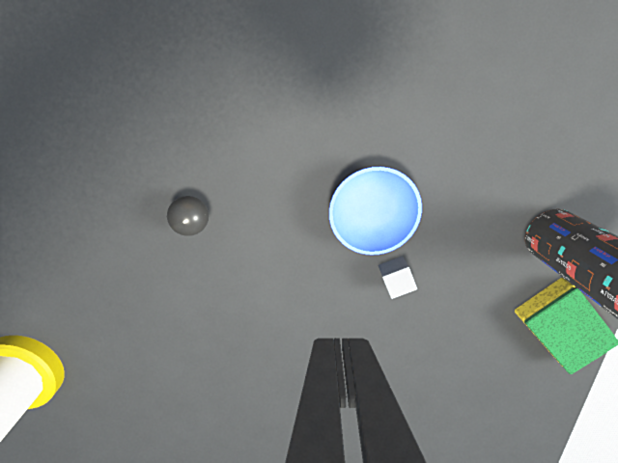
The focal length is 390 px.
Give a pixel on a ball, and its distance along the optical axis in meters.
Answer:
(187,215), 0.345 meters

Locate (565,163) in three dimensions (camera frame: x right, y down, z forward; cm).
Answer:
(24.4, -6.5, 37.0)

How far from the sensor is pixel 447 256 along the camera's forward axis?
0.404m

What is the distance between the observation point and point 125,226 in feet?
1.266

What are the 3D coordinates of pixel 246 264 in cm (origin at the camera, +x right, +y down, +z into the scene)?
(-6.5, 3.5, 40.4)

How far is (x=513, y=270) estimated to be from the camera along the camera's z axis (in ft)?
1.349

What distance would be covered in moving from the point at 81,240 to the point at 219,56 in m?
0.228

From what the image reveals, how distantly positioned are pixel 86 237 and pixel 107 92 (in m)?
0.145

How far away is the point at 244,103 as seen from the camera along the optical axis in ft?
1.133

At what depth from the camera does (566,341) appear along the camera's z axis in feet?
1.356

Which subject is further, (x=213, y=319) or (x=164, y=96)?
(x=213, y=319)

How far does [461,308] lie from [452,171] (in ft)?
0.510

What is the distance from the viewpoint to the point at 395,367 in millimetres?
456

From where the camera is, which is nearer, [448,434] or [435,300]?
[435,300]

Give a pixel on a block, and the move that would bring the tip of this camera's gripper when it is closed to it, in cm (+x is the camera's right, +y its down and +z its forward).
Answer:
(397, 277), offset (7.6, 0.8, 25.3)

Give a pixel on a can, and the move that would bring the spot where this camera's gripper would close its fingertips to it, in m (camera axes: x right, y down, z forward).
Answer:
[577,254], offset (0.211, -0.018, 0.192)

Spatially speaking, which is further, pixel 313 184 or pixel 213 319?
pixel 213 319

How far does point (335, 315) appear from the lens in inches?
16.86

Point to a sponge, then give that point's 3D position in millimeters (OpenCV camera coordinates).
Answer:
[567,325], at (269, 98, 406)

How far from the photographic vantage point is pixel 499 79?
341 mm

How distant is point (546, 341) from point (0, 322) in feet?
1.931

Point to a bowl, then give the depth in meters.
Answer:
(375, 210), 0.380 meters
